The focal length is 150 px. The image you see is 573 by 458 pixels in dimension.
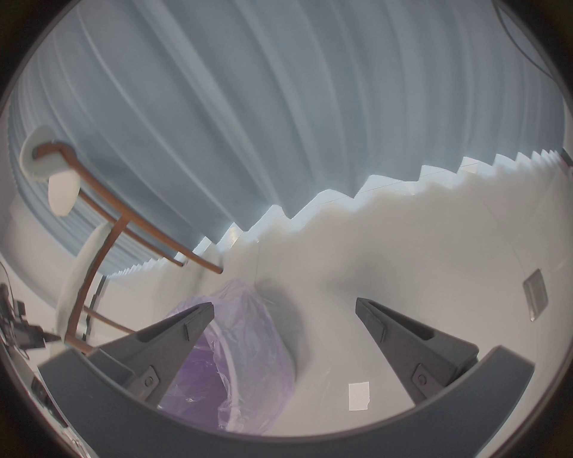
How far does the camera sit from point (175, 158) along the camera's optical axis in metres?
0.34

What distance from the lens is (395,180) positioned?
473 millimetres

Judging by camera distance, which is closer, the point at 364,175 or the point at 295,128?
the point at 295,128

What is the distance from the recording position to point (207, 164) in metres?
0.41

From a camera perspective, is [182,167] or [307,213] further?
[307,213]

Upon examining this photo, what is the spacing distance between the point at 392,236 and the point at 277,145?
40.2 cm

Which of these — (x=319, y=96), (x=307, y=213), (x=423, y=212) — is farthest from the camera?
(x=307, y=213)

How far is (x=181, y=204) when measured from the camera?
0.51 meters

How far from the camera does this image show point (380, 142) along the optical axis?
383 millimetres

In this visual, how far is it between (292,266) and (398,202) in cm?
39.7

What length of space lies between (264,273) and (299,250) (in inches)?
5.47

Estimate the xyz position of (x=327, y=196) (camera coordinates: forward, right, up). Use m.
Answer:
(0.576, 0.159, 0.126)

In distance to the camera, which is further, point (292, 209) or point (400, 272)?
point (292, 209)

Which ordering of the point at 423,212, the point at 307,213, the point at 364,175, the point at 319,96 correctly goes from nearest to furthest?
the point at 319,96
the point at 423,212
the point at 364,175
the point at 307,213

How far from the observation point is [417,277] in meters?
0.29

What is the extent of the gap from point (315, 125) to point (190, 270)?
2.604 feet

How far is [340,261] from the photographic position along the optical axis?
1.342ft

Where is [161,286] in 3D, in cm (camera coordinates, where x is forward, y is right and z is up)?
(72.3, -73.0, -33.2)

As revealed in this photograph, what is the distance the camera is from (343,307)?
33.6 centimetres

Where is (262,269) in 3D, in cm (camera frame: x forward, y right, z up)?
(50.8, -7.9, -13.5)

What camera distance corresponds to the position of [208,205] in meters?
0.58

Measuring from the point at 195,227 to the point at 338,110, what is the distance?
24.27 inches

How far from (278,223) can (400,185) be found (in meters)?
0.48
